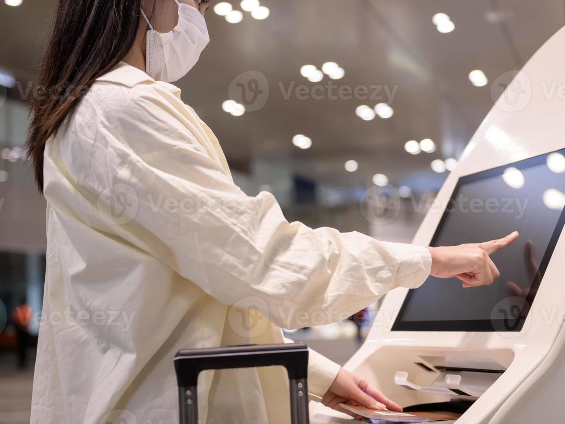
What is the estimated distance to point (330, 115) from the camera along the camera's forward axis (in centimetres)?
829

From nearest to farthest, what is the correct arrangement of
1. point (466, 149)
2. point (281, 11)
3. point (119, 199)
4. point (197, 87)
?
1. point (119, 199)
2. point (466, 149)
3. point (281, 11)
4. point (197, 87)

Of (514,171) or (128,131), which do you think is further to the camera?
(514,171)

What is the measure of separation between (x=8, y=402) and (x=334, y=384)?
8216mm

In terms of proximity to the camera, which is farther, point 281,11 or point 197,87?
point 197,87

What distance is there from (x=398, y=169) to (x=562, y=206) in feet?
35.4

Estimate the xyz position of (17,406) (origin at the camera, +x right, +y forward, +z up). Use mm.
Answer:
(-3383, 7740, -2477)

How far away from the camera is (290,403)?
0.80 meters

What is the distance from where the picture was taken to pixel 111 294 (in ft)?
3.10

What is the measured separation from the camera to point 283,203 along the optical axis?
13.3m

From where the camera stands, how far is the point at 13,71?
282 inches

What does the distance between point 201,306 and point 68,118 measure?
381mm

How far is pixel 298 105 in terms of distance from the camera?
25.9ft

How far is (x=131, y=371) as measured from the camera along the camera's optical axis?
2.96 feet

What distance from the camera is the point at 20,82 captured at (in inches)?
294

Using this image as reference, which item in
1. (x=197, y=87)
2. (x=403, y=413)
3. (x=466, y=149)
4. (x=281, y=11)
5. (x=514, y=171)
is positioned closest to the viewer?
(x=403, y=413)

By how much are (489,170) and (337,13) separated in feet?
14.0

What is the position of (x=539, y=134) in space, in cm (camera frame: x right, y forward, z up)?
(60, 143, 18)

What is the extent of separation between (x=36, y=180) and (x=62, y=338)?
33cm

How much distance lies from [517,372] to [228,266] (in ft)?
1.74

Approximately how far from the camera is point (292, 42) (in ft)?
20.1

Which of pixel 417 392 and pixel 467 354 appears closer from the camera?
pixel 467 354

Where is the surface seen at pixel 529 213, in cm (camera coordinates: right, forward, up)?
(54, 134, 0)
